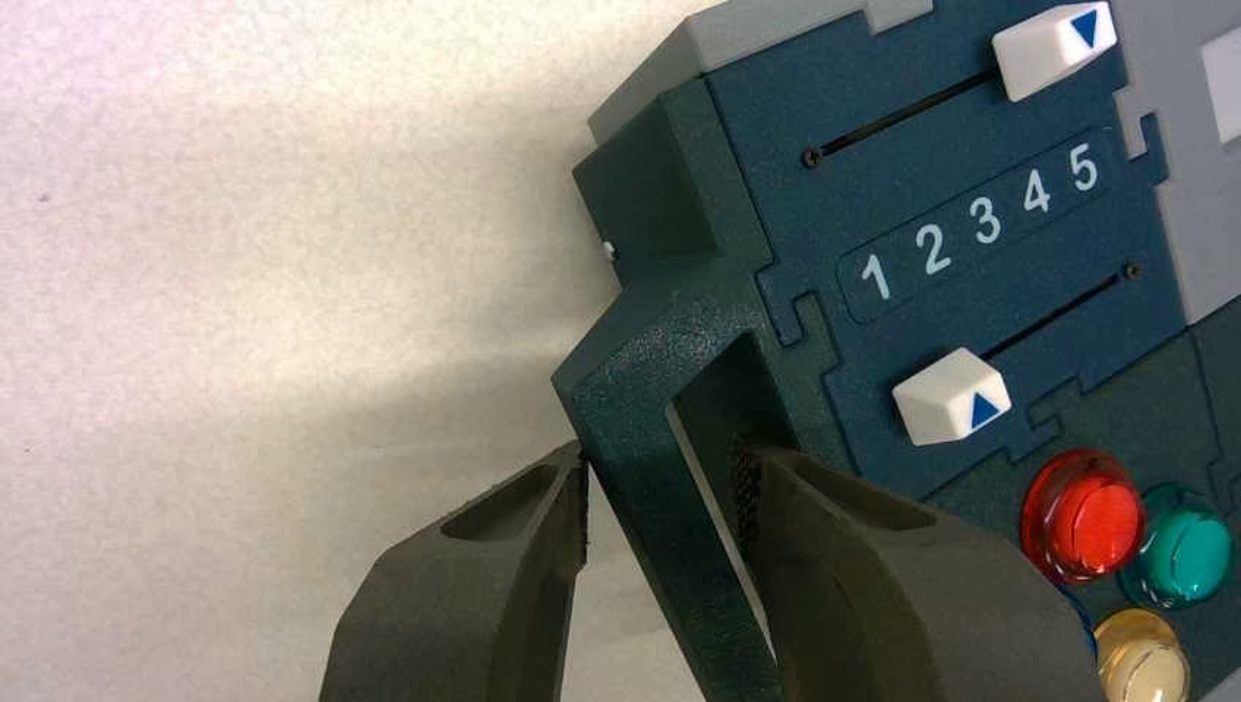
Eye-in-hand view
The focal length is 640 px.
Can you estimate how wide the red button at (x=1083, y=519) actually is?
27 mm
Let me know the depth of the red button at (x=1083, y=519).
138 mm
